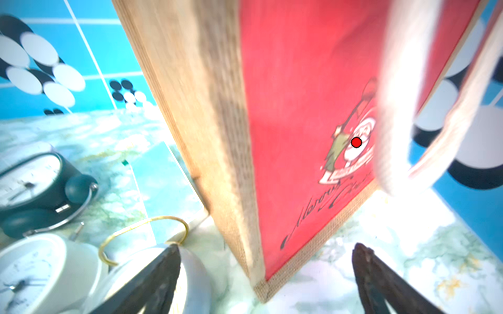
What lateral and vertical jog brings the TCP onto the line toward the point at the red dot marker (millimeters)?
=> 73 mm to the right / 35 mm up
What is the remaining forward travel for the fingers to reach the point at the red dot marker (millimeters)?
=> 63 mm
